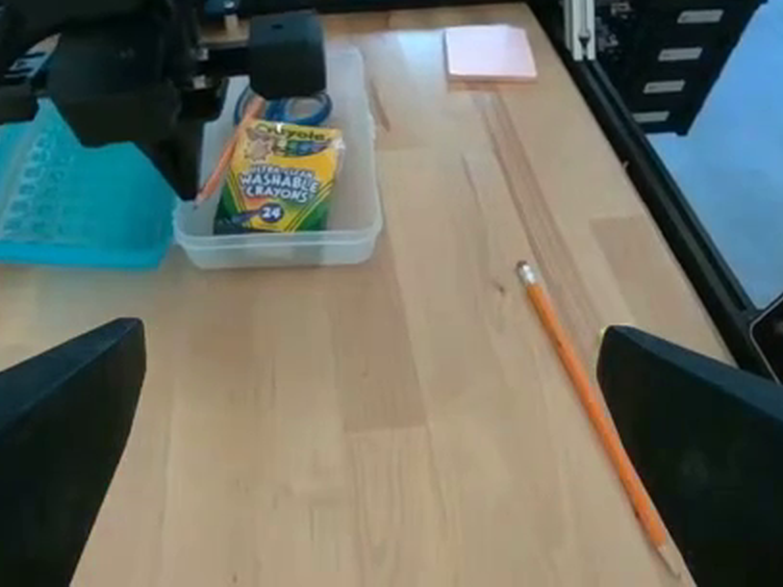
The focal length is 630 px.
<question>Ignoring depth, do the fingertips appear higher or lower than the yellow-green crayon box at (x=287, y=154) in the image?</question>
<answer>lower</answer>
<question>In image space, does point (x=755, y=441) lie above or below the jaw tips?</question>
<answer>below</answer>
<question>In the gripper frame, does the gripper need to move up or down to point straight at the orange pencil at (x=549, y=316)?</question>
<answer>down</answer>
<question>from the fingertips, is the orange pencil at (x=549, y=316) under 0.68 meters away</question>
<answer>yes</answer>
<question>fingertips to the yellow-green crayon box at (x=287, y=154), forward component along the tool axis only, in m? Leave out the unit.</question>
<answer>0.328</answer>
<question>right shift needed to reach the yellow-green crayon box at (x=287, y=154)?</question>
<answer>no</answer>
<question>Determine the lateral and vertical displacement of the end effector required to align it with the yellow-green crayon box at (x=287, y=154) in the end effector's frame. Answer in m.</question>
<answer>left 0.032 / down 0.032</answer>
